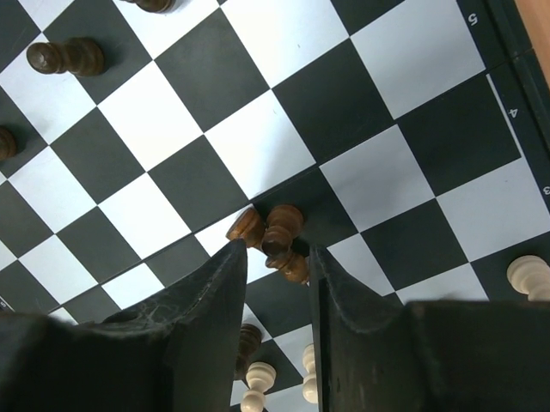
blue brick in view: 0
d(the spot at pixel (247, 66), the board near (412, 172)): 78 millimeters
